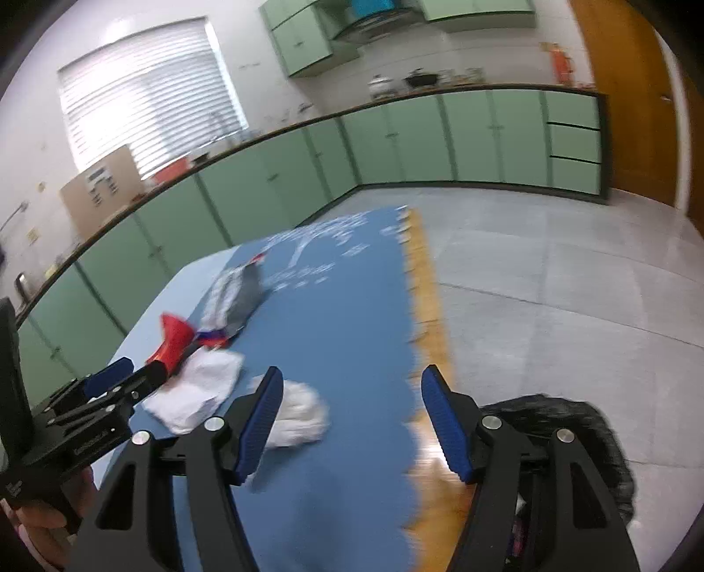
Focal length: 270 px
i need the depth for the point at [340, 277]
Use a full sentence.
In this image, the depth of the point at [340, 277] is roughly 32.2 centimetres.
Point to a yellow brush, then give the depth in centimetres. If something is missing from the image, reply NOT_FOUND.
NOT_FOUND
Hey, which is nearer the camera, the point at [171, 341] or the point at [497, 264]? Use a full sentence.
Looking at the point at [171, 341] and the point at [497, 264], what sits nearer the lens is the point at [171, 341].
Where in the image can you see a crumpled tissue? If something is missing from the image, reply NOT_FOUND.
[299, 418]
